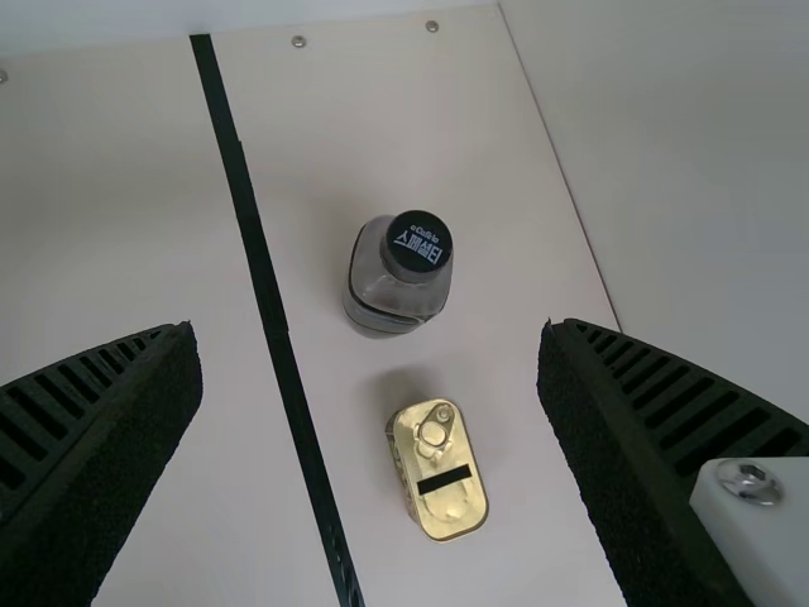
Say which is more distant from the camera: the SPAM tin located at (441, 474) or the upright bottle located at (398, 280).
SPAM tin
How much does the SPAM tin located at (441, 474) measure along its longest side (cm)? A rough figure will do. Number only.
10
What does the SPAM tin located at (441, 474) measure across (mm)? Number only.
57
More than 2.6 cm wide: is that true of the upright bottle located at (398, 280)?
yes
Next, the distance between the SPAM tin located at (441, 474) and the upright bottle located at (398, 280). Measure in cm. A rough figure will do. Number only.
16
